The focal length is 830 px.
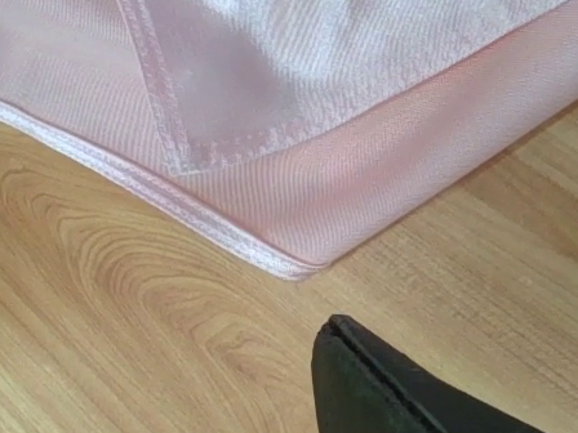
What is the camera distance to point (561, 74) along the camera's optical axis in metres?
0.20

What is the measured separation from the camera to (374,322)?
23.8 centimetres

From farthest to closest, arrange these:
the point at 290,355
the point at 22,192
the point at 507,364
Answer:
the point at 22,192
the point at 290,355
the point at 507,364

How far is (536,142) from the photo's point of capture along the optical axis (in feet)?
0.69

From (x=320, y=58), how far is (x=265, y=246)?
0.06m

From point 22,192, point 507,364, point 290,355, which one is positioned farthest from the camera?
point 22,192

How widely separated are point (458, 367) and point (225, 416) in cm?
7.9

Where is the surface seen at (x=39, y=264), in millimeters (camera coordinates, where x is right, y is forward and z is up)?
(-90, 291, -17)

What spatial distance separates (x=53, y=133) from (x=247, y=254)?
0.269 ft

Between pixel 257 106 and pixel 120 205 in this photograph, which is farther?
pixel 120 205

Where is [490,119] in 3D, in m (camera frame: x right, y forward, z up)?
(0.048, 0.214, 0.024)

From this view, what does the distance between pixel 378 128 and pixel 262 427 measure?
10.0 centimetres

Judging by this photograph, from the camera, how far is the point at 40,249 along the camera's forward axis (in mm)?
290

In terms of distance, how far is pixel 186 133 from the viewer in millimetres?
253

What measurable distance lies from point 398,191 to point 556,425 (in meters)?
0.07

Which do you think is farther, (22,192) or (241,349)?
(22,192)

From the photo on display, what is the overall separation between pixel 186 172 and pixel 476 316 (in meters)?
0.09

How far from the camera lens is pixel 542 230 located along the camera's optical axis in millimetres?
214

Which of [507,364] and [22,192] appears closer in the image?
[507,364]

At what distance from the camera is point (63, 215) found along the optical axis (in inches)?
11.10

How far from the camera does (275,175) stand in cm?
24.3

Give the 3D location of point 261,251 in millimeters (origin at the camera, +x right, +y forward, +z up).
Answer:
(-9, 250, -11)

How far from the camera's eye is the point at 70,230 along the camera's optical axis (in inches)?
11.10
